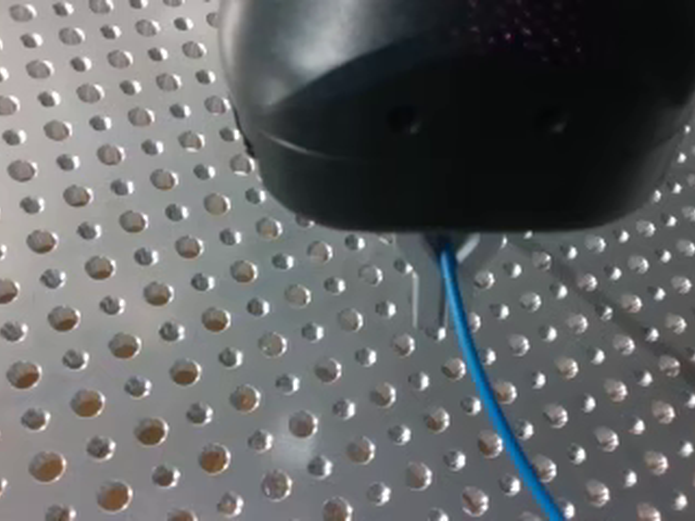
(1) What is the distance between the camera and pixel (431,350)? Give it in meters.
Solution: Approx. 0.231m.
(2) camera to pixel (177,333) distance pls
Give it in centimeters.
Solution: Approx. 21.7cm.
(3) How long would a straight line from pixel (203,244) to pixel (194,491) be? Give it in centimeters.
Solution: Approx. 8.3cm.
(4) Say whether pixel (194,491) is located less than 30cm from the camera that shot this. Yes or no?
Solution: Yes.
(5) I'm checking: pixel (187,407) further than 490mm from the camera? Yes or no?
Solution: No.
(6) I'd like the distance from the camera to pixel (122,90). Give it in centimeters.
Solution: Approx. 25.8cm.
